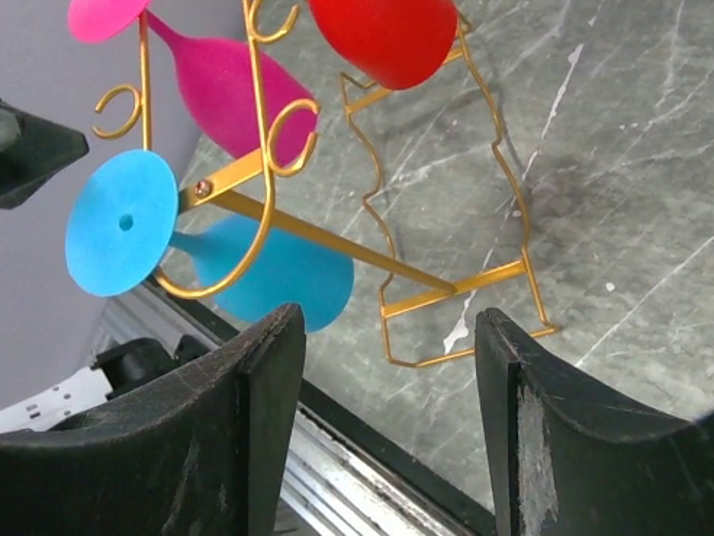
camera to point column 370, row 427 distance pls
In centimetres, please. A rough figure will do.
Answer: Estimated at 59 centimetres.
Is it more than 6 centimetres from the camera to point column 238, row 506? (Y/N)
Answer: Y
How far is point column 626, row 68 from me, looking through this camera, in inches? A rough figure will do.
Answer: About 19 inches.
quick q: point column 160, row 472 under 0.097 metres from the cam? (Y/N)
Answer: Y
